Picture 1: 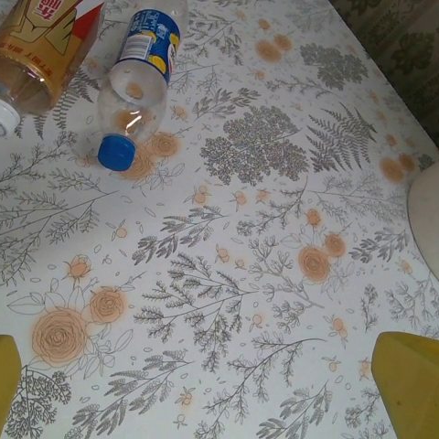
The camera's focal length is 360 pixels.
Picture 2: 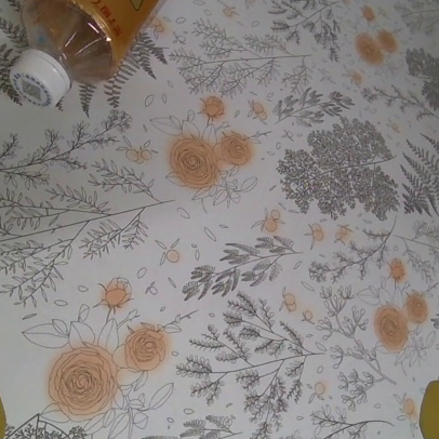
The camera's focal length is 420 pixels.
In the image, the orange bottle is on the left.
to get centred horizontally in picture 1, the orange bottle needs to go right.
